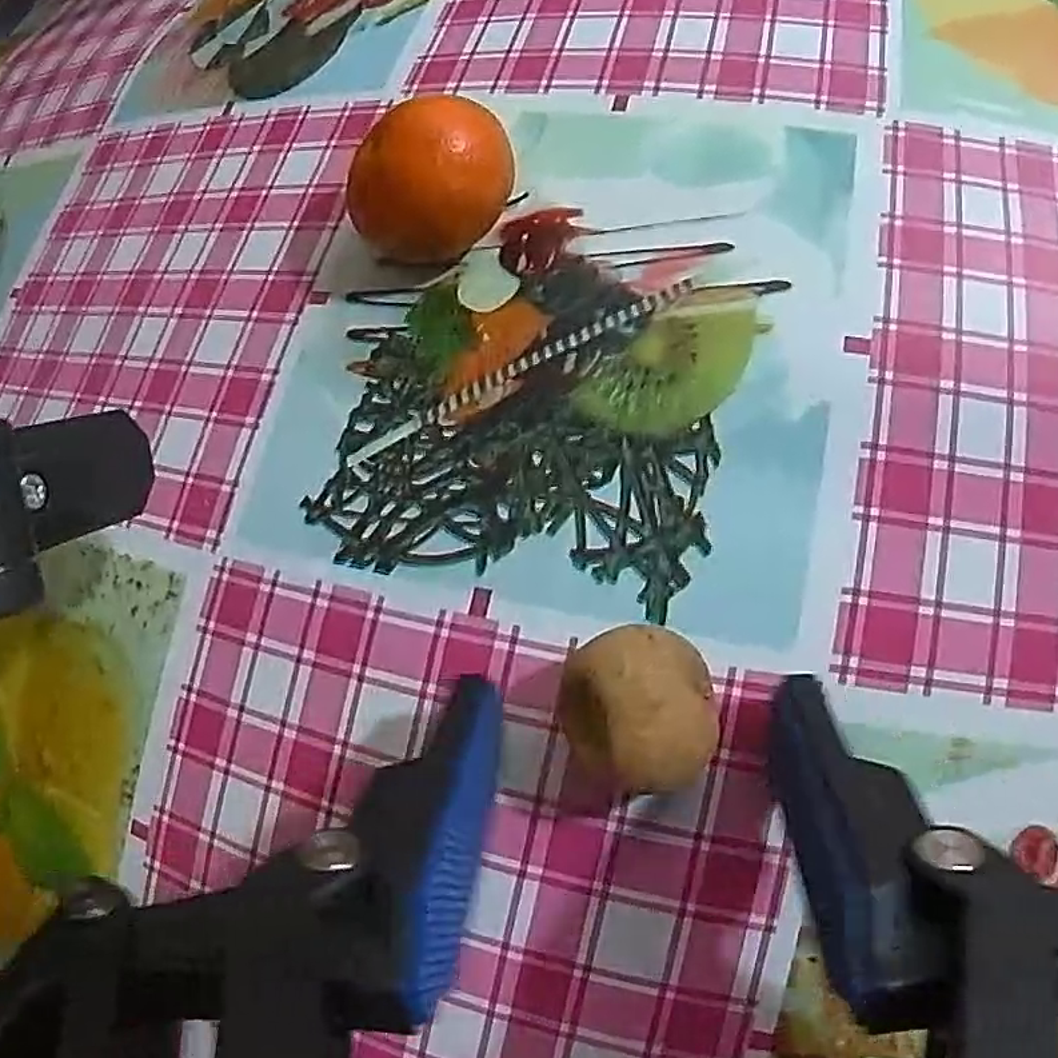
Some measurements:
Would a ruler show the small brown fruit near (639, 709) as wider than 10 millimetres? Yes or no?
yes

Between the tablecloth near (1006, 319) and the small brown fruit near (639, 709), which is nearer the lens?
the small brown fruit

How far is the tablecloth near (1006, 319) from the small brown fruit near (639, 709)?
103 millimetres

